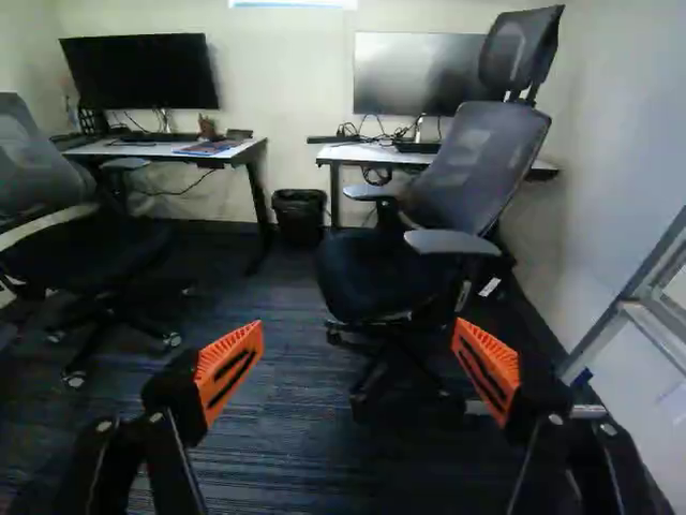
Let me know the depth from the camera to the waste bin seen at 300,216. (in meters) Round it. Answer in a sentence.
In this image, the depth of the waste bin seen at 300,216 is roughly 1.80 m.
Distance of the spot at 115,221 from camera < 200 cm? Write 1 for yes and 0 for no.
1
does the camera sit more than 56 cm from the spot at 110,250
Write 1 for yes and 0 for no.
1
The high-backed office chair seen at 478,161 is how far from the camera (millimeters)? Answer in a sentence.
The z-distance from the camera to the high-backed office chair seen at 478,161 is 775 mm.
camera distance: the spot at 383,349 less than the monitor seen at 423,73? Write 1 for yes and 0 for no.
1
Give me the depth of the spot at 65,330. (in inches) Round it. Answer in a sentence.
The spot at 65,330 is at a depth of 49 in.
